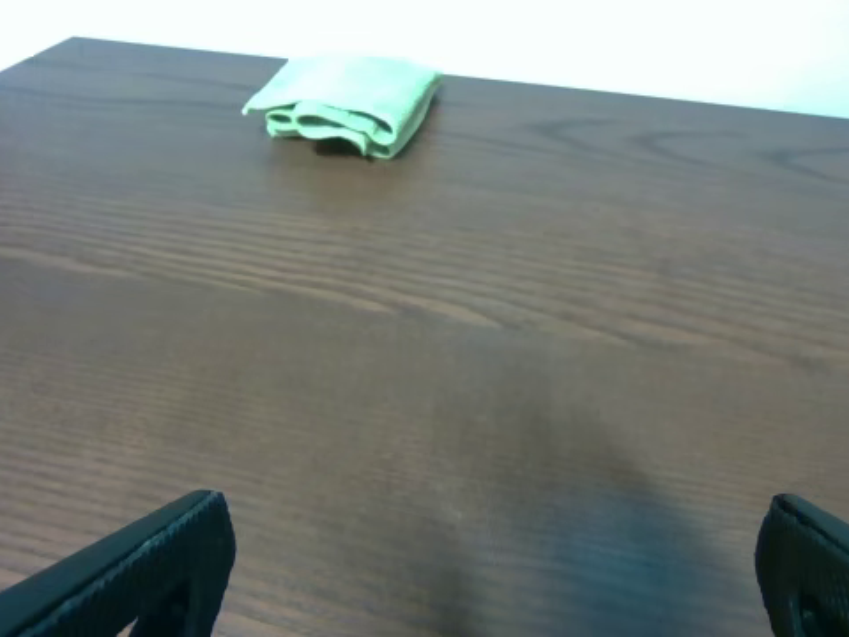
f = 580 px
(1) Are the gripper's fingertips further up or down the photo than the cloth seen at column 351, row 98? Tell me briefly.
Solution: In the photo, the gripper's fingertips appear further down.
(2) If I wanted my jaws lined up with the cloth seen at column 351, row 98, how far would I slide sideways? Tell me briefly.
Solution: About 4.2 in left.
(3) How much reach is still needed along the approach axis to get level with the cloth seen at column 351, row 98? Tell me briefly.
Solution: Roughly 15.7 in ahead of the tips.
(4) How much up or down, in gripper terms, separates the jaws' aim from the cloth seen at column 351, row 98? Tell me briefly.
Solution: Looks like 1.2 in up.
